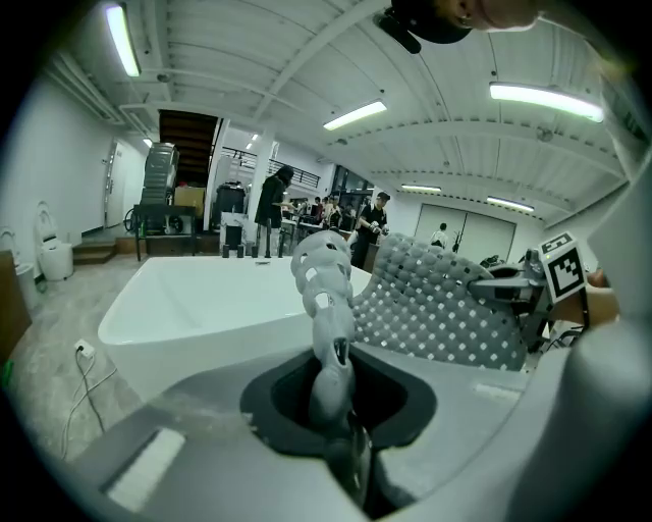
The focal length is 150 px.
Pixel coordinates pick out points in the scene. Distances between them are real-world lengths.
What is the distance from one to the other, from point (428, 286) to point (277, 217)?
217.6 centimetres

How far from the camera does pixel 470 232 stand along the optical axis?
10.954ft

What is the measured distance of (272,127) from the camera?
2.604 m

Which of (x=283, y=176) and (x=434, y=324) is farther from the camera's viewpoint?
(x=283, y=176)

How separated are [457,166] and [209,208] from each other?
17.080 feet

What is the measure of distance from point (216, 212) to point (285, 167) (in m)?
2.019

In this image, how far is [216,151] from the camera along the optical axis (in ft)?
8.171

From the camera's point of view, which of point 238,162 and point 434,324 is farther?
point 238,162

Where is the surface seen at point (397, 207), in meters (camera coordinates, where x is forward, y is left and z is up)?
(4.640, -2.219, 1.804)

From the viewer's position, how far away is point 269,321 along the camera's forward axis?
489mm

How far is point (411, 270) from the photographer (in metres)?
0.284

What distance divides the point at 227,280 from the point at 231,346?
0.369 meters

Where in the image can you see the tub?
(204,296)

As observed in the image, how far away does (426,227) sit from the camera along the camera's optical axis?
4.221m

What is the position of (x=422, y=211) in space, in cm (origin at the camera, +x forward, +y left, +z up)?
(426.6, -288.3, 159.6)

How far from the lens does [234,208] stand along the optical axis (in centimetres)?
293.0

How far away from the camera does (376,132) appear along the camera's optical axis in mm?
2194

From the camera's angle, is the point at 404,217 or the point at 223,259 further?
the point at 404,217
